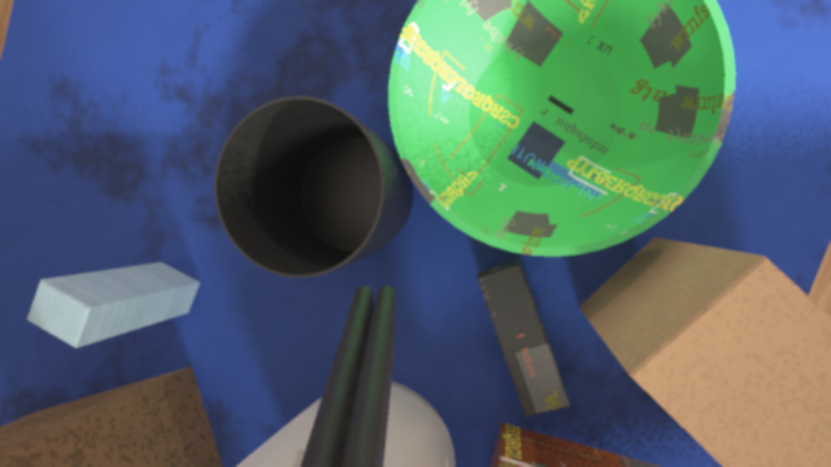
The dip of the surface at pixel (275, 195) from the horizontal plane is 86°.
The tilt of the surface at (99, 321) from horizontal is 90°.
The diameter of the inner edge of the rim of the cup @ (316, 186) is 61 millimeters.
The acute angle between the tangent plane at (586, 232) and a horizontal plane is 69°.
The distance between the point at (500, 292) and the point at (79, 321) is 170 millimeters.
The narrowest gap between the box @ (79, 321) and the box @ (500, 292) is 147 millimeters.
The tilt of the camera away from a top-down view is 11°.
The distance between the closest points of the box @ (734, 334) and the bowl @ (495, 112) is 13 millimeters.
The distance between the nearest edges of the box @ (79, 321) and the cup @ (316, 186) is 67 millimeters.
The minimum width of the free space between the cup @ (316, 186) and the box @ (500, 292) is 40 millimeters.
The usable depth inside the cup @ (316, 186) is 65 millimeters.
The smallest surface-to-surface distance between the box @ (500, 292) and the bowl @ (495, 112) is 15 millimeters.
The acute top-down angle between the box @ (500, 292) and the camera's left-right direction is 71°.
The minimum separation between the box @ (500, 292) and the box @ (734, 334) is 18 millimeters.
